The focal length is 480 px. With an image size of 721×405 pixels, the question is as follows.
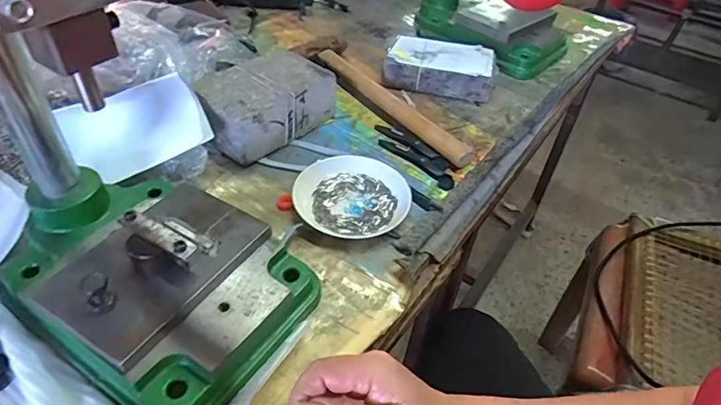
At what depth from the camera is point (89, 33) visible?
0.809ft

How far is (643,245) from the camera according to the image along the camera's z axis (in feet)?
2.084

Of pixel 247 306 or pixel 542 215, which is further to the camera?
pixel 542 215

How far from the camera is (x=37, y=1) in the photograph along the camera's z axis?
0.213m

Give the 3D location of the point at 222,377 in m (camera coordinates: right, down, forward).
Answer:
(-0.096, 0.122, 0.337)

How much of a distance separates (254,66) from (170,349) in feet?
1.159

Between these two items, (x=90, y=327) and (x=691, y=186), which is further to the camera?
(x=691, y=186)

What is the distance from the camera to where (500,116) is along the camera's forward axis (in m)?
0.636

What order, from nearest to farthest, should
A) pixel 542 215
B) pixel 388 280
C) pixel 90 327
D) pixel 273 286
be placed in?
pixel 90 327 < pixel 273 286 < pixel 388 280 < pixel 542 215

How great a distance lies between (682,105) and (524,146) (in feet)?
4.171

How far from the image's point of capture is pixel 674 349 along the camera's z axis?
0.573 meters

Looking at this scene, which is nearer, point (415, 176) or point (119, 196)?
point (119, 196)

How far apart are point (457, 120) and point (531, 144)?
0.327ft

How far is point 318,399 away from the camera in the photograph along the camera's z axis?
0.283m

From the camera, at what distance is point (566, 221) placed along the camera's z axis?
3.983ft

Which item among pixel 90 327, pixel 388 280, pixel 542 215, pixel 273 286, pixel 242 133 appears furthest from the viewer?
pixel 542 215

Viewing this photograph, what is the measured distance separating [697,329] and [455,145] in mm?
394

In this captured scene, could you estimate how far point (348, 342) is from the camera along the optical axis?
38.3 centimetres

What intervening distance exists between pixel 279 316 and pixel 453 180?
0.840ft

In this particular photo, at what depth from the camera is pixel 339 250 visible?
17.88 inches

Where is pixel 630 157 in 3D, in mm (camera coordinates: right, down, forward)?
(790, -133, 1369)

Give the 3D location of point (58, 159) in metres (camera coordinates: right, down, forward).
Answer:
(-0.241, -0.034, 0.389)

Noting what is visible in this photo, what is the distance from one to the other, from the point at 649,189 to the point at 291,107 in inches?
44.64
